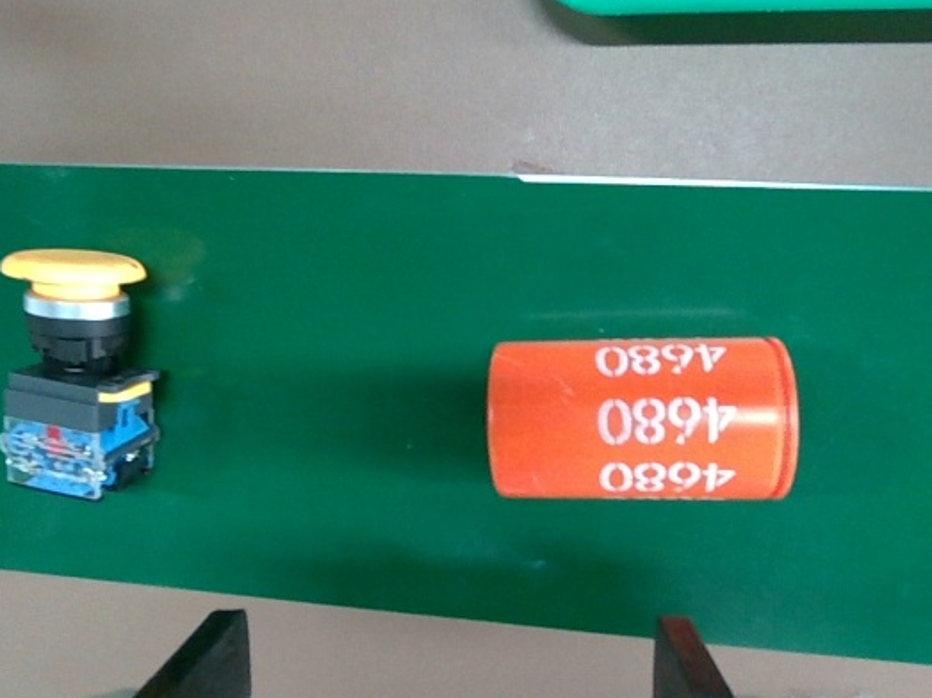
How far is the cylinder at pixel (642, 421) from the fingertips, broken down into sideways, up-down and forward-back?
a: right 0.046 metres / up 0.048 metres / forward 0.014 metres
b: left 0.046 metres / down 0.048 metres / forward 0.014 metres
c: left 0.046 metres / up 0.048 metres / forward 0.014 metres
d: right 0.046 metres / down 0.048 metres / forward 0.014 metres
a

